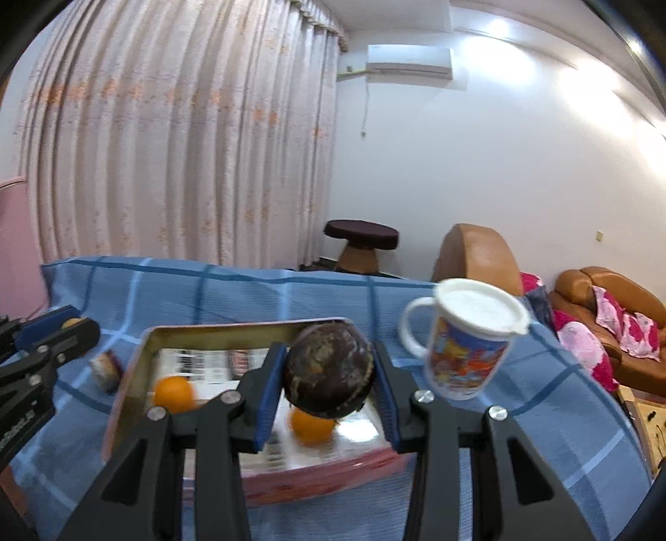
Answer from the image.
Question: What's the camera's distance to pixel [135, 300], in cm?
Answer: 27cm

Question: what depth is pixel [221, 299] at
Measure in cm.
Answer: 28cm

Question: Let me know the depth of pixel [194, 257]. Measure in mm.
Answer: 1333mm

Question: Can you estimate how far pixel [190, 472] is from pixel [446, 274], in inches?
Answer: 63in

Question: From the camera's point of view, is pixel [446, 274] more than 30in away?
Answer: yes

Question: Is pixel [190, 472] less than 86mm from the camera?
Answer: no

